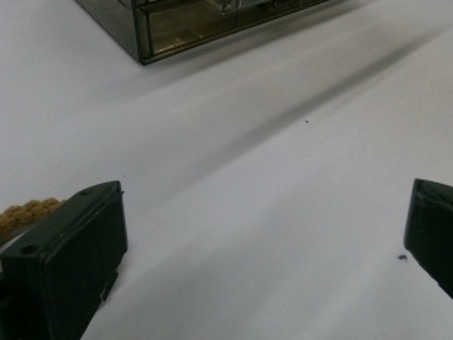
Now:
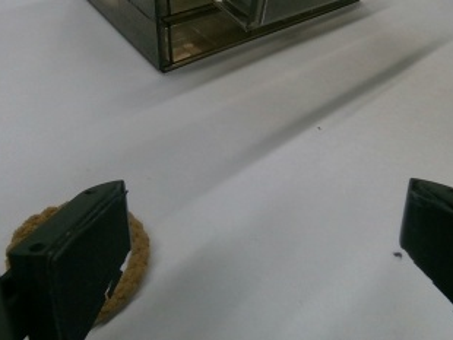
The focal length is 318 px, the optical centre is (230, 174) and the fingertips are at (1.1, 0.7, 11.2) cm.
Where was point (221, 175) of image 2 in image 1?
[203, 171]
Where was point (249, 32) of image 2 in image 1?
[235, 24]
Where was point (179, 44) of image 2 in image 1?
[164, 38]
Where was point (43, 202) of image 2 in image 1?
[6, 201]
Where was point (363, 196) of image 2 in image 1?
[354, 192]
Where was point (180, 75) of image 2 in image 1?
[161, 67]
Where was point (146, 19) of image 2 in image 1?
[123, 8]
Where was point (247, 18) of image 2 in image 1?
[224, 1]
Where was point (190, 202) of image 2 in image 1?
[169, 199]
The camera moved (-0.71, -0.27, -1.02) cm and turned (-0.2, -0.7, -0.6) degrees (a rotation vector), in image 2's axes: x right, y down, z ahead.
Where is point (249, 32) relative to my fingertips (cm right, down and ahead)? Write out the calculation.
In image 1: (235, 24)
Lens distortion: small, but the parallax is too slight for a reliable depth
Depth by eye ≈ 24.5 cm
Right of the camera = (x - centre x) × depth / focal length = (249 - 230) × 24.5 / 318 = 1.5 cm
Down from the camera = (y - centre y) × depth / focal length = (32 - 174) × 24.5 / 318 = -10.9 cm
Offset = (right, down, depth) - fingertips = (1.5, -10.9, 24.5) - (1.1, 0.7, 11.2) = (0.4, -11.6, 13.3) cm
Between the fingers? no
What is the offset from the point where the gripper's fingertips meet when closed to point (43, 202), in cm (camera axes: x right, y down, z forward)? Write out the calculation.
In image 1: (6, 201)
Lens distortion: small
With the camera's turn undone = (6, 201) rotated by (0.2, 0.7, 0.6) degrees = (12, 197)
Disparity in x = 12 - 43 = -31 px
Pixels from centre = 12 - 230 = -218 px
Depth = (focal length × move right - pixels from centre × move ahead) / disparity = (318 × (-0.71) - (-218) × (-1.02)) / (-31) = (-225.78 - 222.36) / (-31) = -448.14 / (-31) = 14.5 cm
Right of the camera ≈ -8.7 cm
Down from the camera ≈ 1.3 cm
Offset = (right, down, depth) - fingertips = (-8.7, 1.3, 14.5) - (1.1, 0.7, 11.2) = (-9.8, 0.6, 3.3) cm
Between the fingers? no
